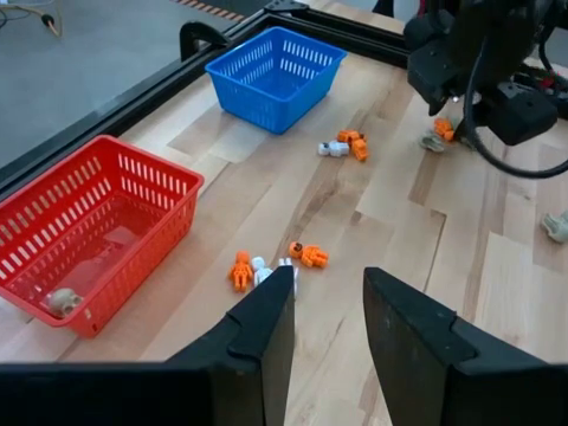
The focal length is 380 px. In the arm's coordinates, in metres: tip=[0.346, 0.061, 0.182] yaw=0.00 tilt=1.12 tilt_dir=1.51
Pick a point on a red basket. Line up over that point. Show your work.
Red basket: at (81, 234)
Where the gripper would land: below the image
Offset right in the image ≈ -0.181 m
Offset up in the image ≈ 0.159 m
Image right, in the arm's axes = (cos(yaw), sin(yaw)) = (cos(0.00), sin(0.00)) = (1.000, 0.000)
Image up, in the arm's axes = (-sin(yaw), cos(yaw)) = (0.000, 1.000)
Move = offset right × image right + offset up × image up = -0.181 × (1.000, 0.000) + 0.159 × (0.000, 1.000) = (-0.181, 0.159) m
Target = tip + move = (0.346, 0.061) + (-0.181, 0.159) = (0.165, 0.220) m
Length of the move = √((-0.181)² + 0.159²) = 0.241 m
Lined up before moving (within 0.02 m)? 0.241 ≥ 0.02, so no
